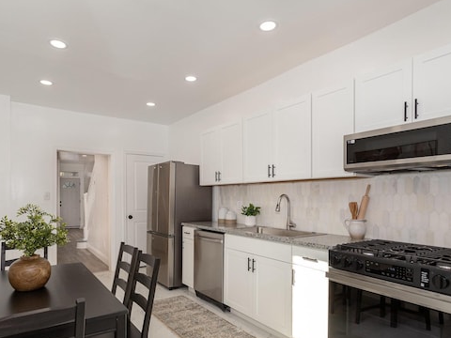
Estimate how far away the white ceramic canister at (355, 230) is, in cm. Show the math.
Opposite edges: (345, 226), (366, 226)
Real size ≈ 17.8 cm
Size in the image = 366 − 345 = 21 px
Focal length ≈ 300 px
Depth = focal length × real size ÷ size in the image = 300 × 17.8 ÷ 21 = 254.3 cm
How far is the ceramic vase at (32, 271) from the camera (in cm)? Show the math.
Opposite edges: (7, 272), (51, 272)
Real size ≈ 24.1 cm
Size in the image = 51 − 7 = 44 px
Depth = focal length × real size ÷ size in the image = 300 × 24.1 ÷ 44 = 164.3 cm
